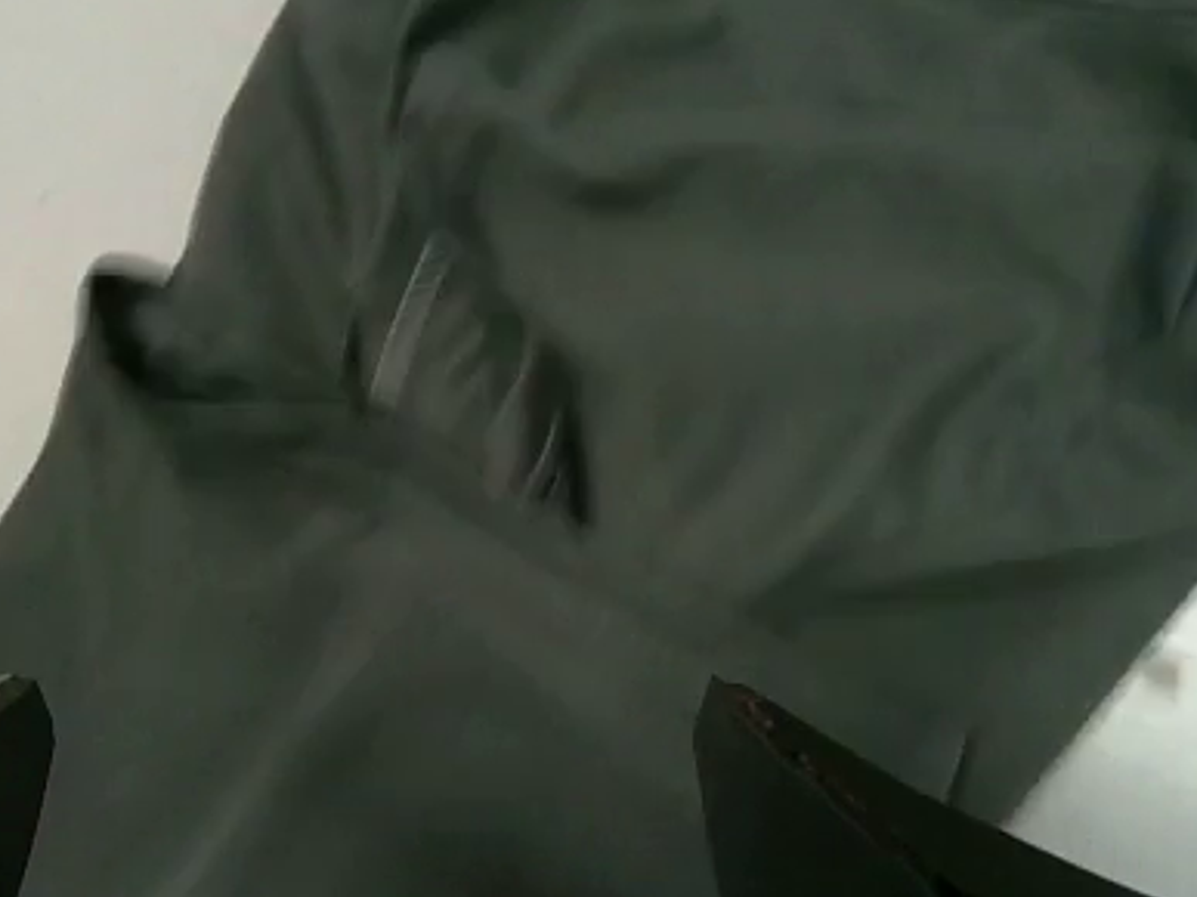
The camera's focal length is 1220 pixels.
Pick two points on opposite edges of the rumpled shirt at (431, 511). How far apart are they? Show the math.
Actual span ≈ 24.4 cm
Edges: (81, 321), (997, 819)
Apparent span = √((997 - 81)² + (819 - 321)²) = 1043 px
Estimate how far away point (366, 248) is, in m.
0.28
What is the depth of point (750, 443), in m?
0.24
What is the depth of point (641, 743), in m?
0.25
